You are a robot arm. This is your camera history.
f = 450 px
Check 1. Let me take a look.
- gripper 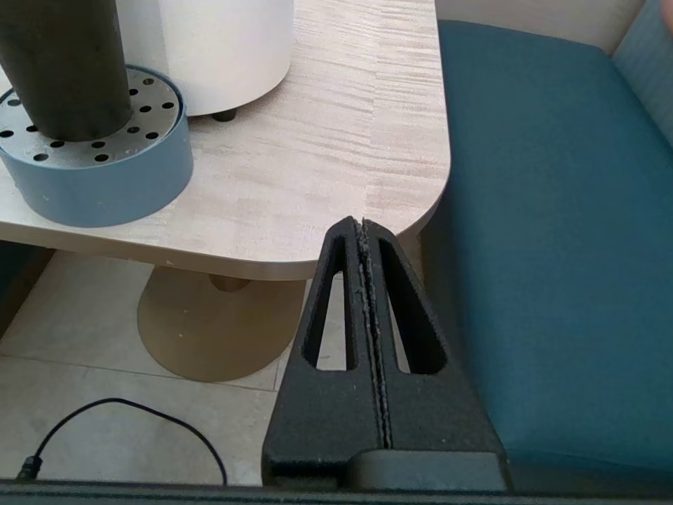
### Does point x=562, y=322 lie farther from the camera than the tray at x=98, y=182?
yes

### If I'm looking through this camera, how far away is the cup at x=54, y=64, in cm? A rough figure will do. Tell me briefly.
Roughly 23 cm from the viewpoint.

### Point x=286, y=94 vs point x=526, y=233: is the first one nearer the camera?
yes

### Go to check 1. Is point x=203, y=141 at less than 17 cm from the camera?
no

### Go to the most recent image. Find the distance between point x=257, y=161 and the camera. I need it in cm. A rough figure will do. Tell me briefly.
33 cm from the camera.

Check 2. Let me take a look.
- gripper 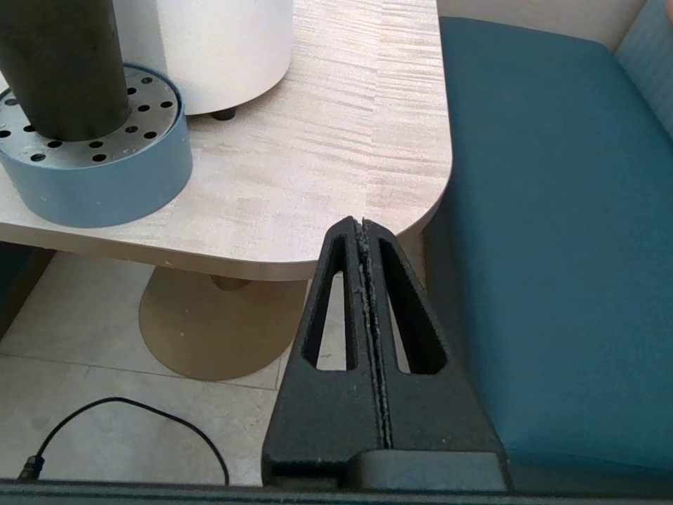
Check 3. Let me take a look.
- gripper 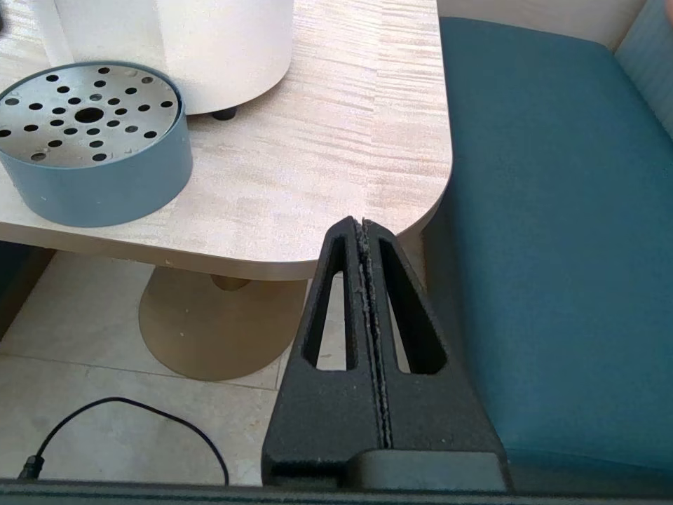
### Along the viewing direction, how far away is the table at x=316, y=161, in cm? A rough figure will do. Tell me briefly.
The depth is 34 cm.

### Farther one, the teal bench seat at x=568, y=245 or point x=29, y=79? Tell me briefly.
It would be the teal bench seat at x=568, y=245.

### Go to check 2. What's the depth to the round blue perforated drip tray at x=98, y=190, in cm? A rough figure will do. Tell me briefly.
The round blue perforated drip tray at x=98, y=190 sits about 26 cm away.

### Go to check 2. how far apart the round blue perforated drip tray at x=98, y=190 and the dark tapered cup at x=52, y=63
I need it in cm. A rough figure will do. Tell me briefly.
The distance is about 7 cm.

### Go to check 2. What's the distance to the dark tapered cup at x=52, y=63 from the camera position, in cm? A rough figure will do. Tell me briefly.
About 22 cm from the camera.

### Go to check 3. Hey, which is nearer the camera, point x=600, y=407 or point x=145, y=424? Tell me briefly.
The nearer one is point x=600, y=407.

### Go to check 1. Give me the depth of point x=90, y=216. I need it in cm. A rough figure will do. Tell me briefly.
It's roughly 27 cm from the lens.

